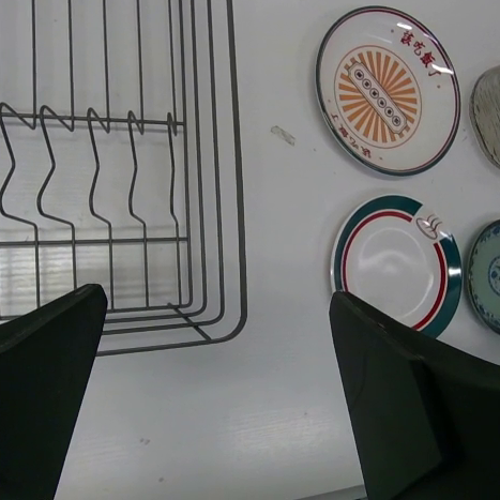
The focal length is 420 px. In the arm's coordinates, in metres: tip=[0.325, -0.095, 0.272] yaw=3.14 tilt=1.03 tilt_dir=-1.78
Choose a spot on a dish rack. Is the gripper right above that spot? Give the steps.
Dish rack: at (69, 117)
Going straight down, the gripper lands at: (135, 296)
Offset right in the picture: about -0.067 m
Offset up in the picture: about 0.163 m
Picture right, in the arm's axes = (cos(yaw), sin(yaw)) = (cos(3.14), sin(3.14)) = (-1.000, 0.002)
Picture up, in the arm's axes = (-sin(yaw), cos(yaw)) = (-0.002, -1.000)
Move = offset right * picture right + offset up * picture up = -0.067 * (-1.000, 0.002) + 0.163 * (-0.002, -1.000) = (0.067, -0.163) m
Goal = tip + move = (0.325, -0.095) + (0.067, -0.163) = (0.392, -0.258) m
Length of the move = sqrt(0.067^2 + (-0.163)^2) = 0.176 m
Lined up (within 0.02 m)? 0.176 >= 0.02, so no
